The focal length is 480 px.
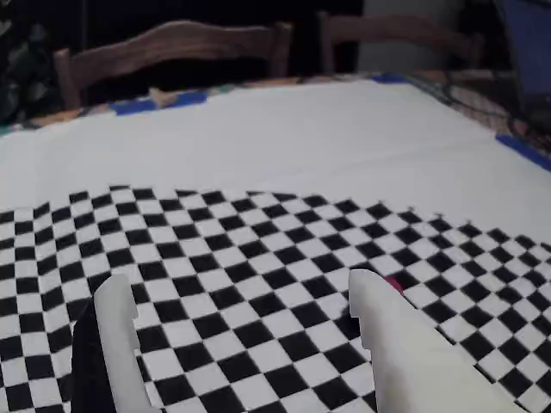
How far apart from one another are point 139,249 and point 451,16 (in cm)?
143.4

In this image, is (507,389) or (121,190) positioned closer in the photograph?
(507,389)

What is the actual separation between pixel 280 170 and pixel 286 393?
0.258 m

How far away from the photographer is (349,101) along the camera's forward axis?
661 millimetres

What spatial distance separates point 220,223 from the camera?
37.6cm

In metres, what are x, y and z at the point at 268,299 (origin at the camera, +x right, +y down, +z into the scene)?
(-0.027, 0.063, 0.303)

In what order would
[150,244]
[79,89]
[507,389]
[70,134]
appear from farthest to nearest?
[79,89], [70,134], [150,244], [507,389]

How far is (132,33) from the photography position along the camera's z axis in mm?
959

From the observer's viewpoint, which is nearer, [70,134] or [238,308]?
[238,308]

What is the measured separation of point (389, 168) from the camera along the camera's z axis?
0.488 metres

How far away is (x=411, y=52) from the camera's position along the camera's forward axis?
56.81 inches

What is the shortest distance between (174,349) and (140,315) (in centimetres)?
3.5

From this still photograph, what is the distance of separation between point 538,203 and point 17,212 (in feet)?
1.713

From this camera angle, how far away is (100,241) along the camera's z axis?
327 millimetres

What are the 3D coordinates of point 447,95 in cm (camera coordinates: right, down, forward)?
(22.9, -18.0, 74.2)

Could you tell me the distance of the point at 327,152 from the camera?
0.503 metres

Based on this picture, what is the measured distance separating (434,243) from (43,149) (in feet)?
1.390

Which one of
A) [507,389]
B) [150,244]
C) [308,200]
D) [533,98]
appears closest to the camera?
[507,389]

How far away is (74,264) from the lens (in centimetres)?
30.3

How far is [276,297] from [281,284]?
0.014 meters

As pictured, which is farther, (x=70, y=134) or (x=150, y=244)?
(x=70, y=134)

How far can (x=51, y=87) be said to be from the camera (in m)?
0.866

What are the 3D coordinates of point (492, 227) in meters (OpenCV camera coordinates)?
(0.168, 0.023, 0.406)
